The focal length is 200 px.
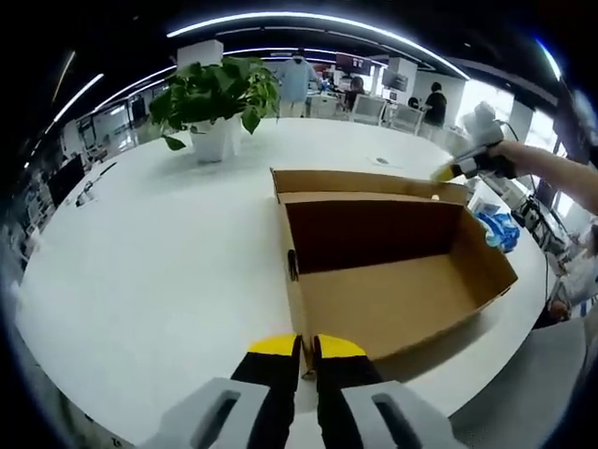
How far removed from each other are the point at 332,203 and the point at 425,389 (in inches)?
9.30

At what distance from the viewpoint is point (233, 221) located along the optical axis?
0.999 ft

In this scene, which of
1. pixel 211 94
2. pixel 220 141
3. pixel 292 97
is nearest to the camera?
pixel 211 94

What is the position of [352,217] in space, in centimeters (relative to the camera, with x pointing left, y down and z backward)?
(-5.0, -3.0, -21.6)

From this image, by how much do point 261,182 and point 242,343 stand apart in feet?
1.035

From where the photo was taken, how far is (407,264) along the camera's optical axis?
0.266m

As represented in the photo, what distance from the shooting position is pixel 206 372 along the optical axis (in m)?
0.151

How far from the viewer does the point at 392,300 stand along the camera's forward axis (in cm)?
22.3

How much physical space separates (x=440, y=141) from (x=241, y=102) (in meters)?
3.912

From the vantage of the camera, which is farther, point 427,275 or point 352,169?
point 352,169

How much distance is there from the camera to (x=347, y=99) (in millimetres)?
2115

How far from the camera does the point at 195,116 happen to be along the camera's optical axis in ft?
1.017

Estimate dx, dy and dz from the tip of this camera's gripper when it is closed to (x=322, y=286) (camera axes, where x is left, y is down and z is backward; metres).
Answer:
(-0.020, 0.000, -0.109)

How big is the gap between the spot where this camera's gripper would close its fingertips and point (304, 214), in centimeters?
11.2

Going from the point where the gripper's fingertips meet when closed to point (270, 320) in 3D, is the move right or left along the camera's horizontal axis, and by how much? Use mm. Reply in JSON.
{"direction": "left", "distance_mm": 38}

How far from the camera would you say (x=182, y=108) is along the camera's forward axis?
11.11 inches

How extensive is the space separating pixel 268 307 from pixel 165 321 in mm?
133

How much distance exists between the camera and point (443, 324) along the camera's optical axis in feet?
0.647

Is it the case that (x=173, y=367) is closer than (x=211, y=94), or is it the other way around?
(x=173, y=367)

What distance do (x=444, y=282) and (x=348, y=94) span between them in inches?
111.01

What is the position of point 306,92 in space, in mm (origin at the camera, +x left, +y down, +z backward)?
(17, -2017, -2038)

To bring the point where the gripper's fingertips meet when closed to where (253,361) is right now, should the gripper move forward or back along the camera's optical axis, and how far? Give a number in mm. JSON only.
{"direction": "back", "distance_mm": 50}

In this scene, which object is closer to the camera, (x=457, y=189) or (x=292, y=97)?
(x=457, y=189)

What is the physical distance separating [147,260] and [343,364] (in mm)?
314

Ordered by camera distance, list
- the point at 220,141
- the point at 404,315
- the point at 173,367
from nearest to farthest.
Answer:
the point at 173,367 → the point at 404,315 → the point at 220,141

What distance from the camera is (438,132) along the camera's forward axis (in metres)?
2.482

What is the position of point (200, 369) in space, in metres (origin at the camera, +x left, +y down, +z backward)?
(0.112, 0.129, -0.152)
